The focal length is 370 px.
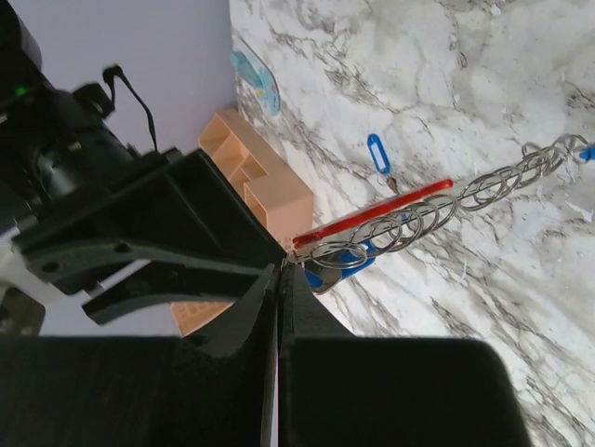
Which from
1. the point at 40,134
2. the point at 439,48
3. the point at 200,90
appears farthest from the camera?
the point at 200,90

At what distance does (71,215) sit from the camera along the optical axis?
0.174 meters

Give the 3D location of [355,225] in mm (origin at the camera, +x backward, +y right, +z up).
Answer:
(-173, 26, 1)

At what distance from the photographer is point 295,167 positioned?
24.72 inches

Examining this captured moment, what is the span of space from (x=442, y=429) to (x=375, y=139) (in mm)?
410

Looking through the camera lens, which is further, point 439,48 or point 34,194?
point 439,48

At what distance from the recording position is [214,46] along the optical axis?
690mm

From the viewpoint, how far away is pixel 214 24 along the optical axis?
2.179ft

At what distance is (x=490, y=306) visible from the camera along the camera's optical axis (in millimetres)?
357

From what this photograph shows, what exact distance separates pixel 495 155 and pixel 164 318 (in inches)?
28.87

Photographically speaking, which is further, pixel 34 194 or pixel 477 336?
pixel 477 336

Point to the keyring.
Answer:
[361, 250]

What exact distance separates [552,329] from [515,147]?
157mm

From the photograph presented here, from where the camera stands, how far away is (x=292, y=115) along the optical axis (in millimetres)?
572

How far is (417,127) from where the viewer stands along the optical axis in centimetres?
35.6

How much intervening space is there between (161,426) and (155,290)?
0.678 feet

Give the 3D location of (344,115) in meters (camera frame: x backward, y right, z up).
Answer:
(-0.453, 0.054, 0.141)

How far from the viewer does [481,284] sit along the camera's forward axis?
1.171 ft
